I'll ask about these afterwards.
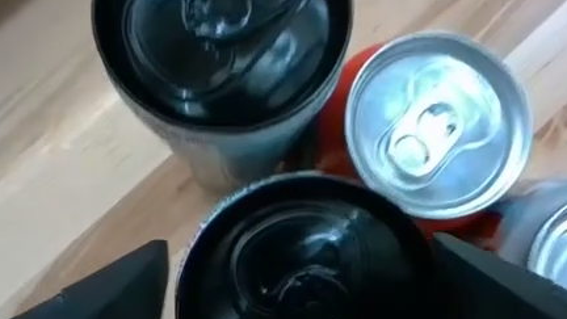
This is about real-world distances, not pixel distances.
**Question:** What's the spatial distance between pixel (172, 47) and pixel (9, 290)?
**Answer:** 20.5 cm

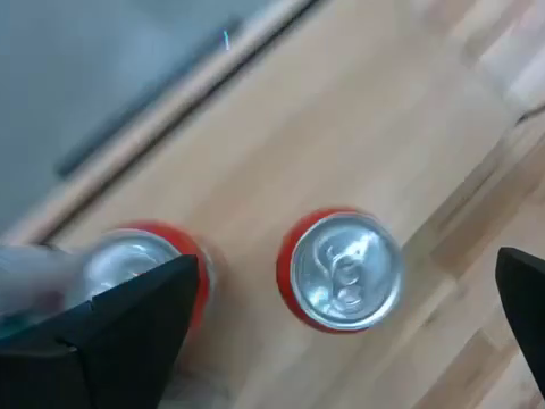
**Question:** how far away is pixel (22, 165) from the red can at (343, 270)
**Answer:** 127.0 cm

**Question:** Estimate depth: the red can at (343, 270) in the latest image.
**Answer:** 16.7 cm

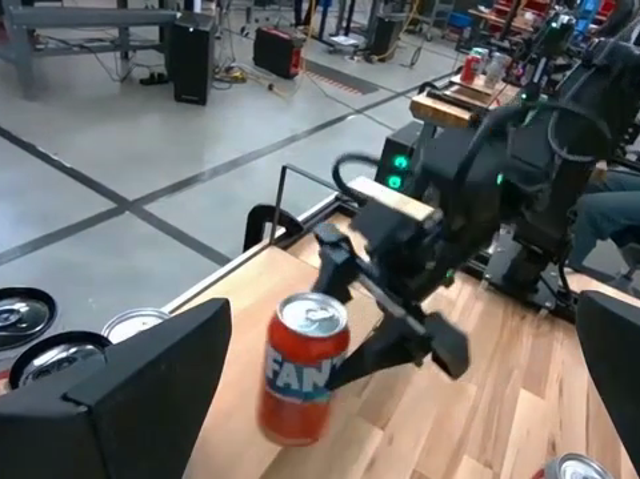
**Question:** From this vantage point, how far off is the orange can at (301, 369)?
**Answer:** 31.9 cm

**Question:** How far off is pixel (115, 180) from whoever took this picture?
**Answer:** 241.7 cm

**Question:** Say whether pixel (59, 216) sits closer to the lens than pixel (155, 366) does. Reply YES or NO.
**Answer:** NO

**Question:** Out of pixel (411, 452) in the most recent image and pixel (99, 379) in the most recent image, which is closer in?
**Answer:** pixel (99, 379) in the most recent image

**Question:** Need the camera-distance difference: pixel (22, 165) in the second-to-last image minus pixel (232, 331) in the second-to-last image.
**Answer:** 87.8 cm

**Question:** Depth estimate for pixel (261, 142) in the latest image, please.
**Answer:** 320.5 cm

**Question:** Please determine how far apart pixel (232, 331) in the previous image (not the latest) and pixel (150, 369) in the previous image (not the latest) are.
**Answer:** 20.7 cm

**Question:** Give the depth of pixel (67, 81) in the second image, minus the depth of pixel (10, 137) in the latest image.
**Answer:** -139.8 cm

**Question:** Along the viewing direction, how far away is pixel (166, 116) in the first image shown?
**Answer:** 8.6 cm

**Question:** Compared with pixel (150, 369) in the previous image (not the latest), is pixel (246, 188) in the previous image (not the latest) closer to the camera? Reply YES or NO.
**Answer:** NO

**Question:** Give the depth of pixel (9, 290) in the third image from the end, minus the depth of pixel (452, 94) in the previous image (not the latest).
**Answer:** -8.9 cm

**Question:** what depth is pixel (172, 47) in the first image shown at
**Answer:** 8.9 cm

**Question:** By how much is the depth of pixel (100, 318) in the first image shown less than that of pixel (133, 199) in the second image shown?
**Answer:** 22.4 cm

